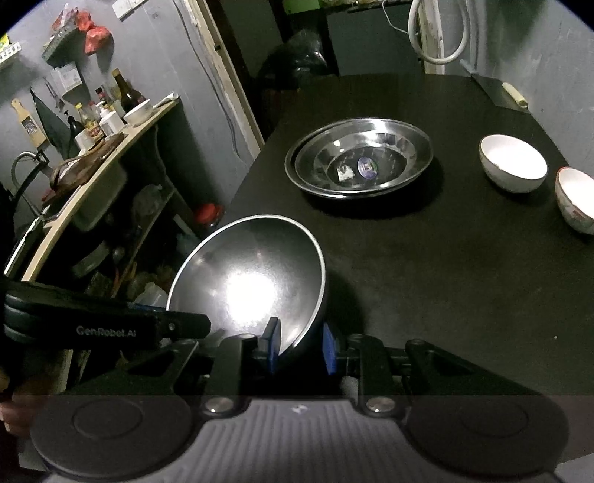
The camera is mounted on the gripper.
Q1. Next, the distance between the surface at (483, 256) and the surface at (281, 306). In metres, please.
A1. 0.182m

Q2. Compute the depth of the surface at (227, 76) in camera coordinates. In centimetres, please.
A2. 83.5cm

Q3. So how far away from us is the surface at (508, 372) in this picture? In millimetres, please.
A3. 148mm

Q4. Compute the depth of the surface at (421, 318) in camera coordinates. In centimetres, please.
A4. 19.6cm

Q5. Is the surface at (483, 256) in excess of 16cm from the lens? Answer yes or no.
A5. yes

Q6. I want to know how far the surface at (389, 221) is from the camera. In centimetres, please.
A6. 26.1cm

